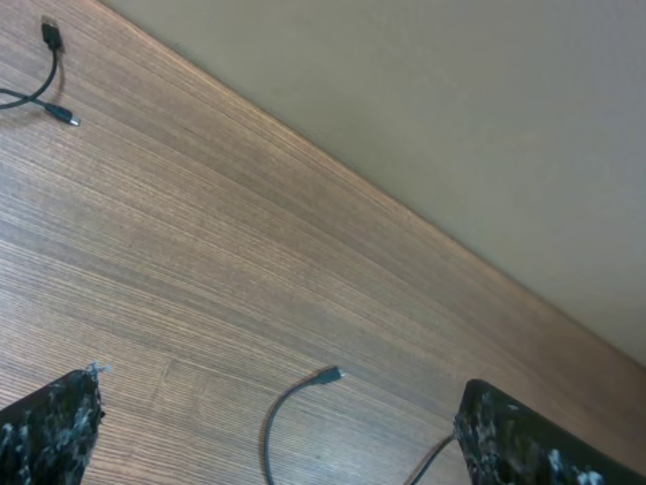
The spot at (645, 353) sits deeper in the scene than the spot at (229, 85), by 32.3 cm.
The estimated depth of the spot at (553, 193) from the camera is 49.8 cm.
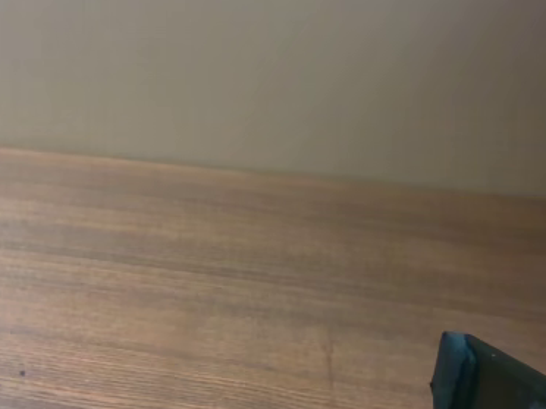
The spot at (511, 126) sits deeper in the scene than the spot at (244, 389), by 29.6 cm.
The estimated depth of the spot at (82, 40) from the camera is 55.4 cm.
